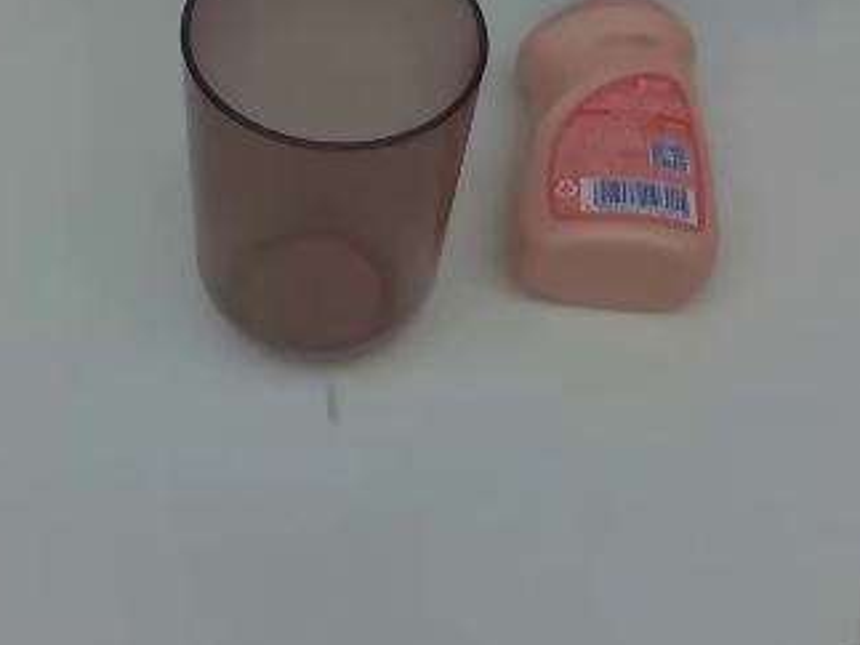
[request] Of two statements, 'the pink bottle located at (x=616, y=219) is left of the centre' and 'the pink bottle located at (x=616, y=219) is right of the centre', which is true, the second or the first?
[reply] the second
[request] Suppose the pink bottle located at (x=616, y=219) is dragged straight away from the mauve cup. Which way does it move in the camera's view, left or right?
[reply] right
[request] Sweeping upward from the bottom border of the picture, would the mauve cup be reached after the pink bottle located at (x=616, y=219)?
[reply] yes
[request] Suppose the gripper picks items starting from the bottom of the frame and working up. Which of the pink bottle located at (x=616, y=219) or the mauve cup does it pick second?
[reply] the mauve cup
